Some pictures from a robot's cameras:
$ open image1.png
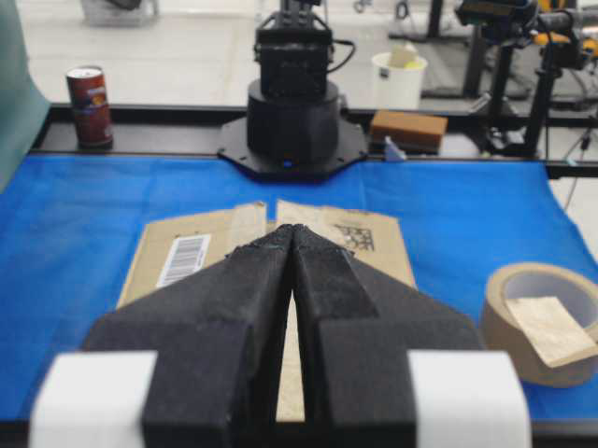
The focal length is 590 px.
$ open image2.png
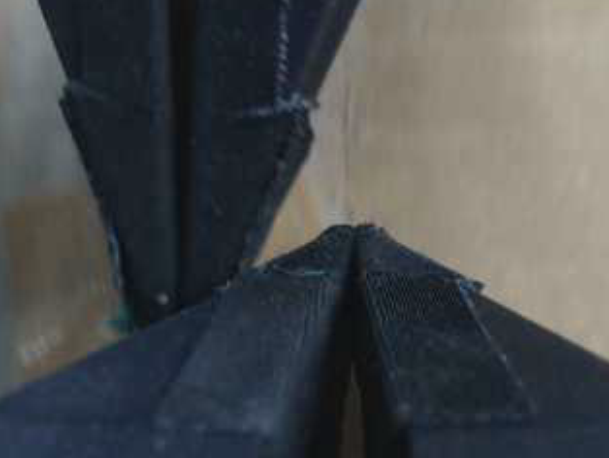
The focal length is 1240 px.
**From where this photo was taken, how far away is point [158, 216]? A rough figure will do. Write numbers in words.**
Twelve centimetres

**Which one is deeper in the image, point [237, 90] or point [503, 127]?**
Point [503, 127]

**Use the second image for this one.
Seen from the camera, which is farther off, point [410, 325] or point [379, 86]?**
Point [379, 86]

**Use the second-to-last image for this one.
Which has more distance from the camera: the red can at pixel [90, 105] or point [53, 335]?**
The red can at pixel [90, 105]

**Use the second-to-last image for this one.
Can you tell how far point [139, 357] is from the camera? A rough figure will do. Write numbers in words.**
Seven centimetres

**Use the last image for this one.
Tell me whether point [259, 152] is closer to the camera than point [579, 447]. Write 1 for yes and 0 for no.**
0

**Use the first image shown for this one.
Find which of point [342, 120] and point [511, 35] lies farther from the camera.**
Point [342, 120]

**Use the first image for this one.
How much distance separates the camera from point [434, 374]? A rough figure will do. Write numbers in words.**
Seven centimetres

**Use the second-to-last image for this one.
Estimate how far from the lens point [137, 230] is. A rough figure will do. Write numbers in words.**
Sixty-nine centimetres

